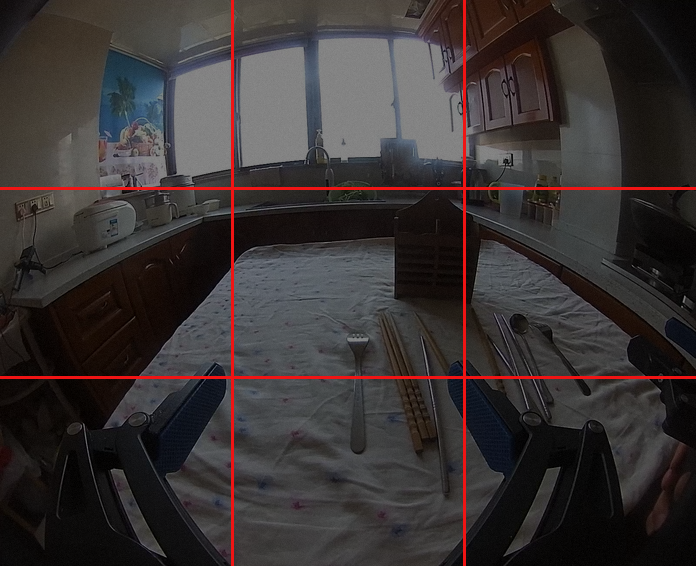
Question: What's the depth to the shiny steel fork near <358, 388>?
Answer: around 27 cm

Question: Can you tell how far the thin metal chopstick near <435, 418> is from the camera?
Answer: around 22 cm

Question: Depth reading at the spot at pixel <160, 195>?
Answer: around 128 cm

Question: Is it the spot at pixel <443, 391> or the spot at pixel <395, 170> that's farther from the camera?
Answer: the spot at pixel <395, 170>

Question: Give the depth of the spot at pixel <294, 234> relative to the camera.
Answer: around 147 cm

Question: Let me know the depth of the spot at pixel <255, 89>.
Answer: around 175 cm

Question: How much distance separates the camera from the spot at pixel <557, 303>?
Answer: around 39 cm

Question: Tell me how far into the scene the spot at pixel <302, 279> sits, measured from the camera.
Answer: around 56 cm

